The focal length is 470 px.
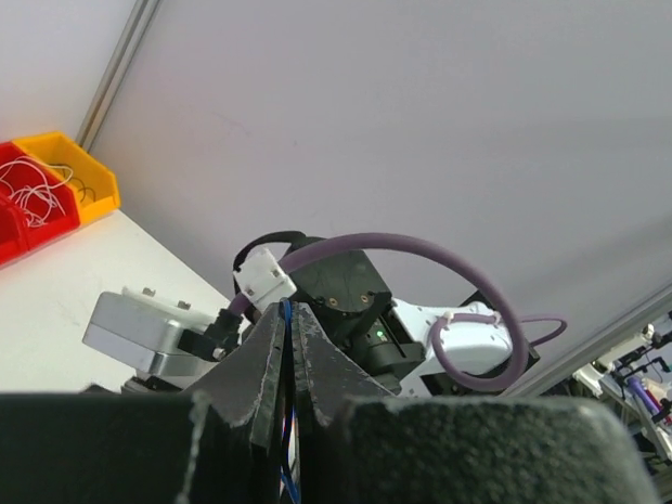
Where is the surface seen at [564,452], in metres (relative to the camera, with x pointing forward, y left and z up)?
(0.033, -0.015, -0.013)

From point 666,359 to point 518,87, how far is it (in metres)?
2.817

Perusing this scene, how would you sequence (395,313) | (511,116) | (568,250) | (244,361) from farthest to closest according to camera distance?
(568,250)
(511,116)
(395,313)
(244,361)

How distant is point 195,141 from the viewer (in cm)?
90.1

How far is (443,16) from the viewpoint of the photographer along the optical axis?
745mm

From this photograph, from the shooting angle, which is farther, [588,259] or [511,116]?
[588,259]

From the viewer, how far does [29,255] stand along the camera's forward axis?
2.342ft

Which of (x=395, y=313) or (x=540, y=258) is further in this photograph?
(x=540, y=258)

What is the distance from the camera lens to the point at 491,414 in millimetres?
34

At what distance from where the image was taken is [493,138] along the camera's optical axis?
31.53 inches

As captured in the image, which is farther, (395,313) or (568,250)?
(568,250)

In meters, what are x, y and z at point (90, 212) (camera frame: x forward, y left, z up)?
(0.808, 0.441, 0.070)

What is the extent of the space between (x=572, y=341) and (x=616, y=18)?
0.547m

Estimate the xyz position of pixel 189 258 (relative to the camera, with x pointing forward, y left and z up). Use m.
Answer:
(1.003, 0.321, -0.014)

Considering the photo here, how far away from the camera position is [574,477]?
0.104ft

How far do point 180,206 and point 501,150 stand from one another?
0.624 meters

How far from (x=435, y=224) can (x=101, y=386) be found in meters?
0.612

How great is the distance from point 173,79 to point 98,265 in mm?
372

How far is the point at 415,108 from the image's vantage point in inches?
31.72

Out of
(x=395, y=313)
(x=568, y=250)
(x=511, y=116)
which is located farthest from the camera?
(x=568, y=250)

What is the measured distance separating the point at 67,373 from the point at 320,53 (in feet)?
2.093

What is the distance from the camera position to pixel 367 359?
302mm

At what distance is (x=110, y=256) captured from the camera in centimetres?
82.5
